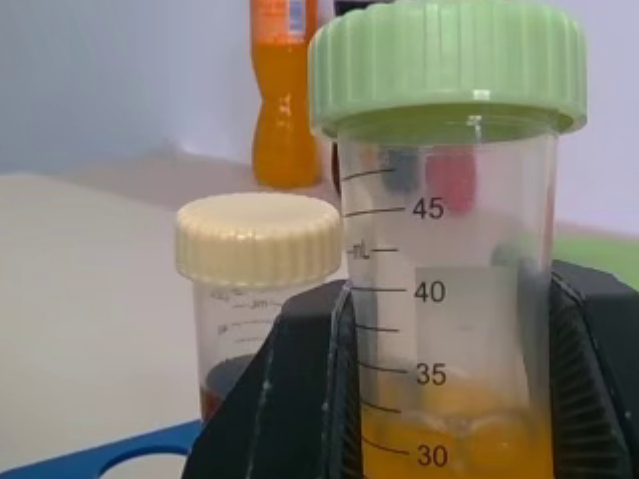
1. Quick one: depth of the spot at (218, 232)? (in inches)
approx. 6.3in
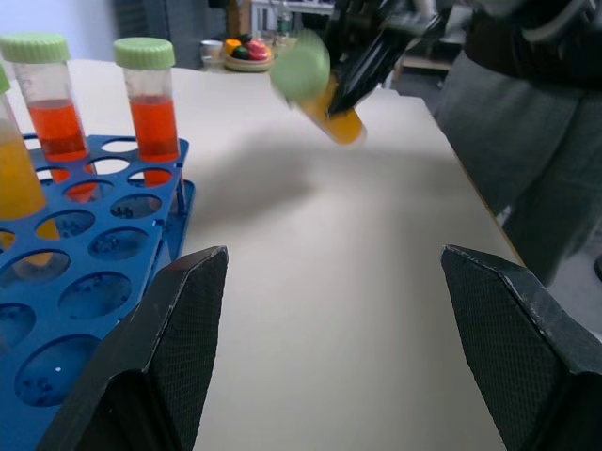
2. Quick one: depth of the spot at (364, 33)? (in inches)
approx. 10.3in
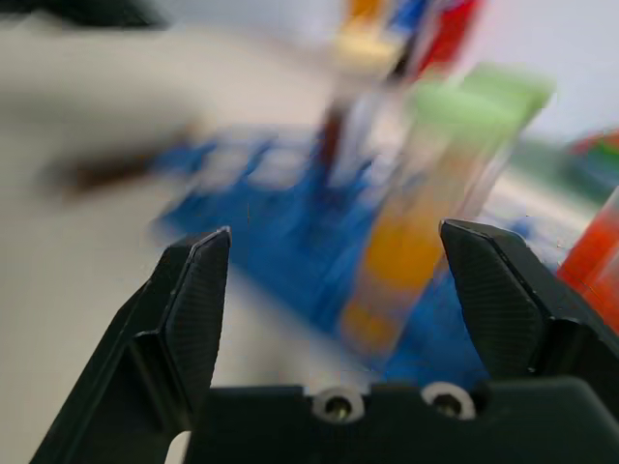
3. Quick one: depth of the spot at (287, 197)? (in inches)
approx. 8.3in
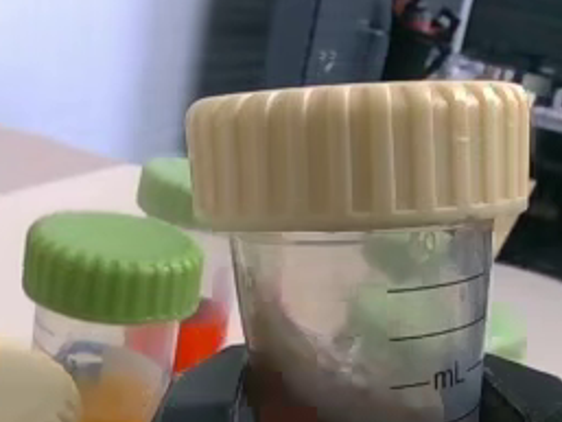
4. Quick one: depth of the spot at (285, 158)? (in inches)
approx. 3.0in
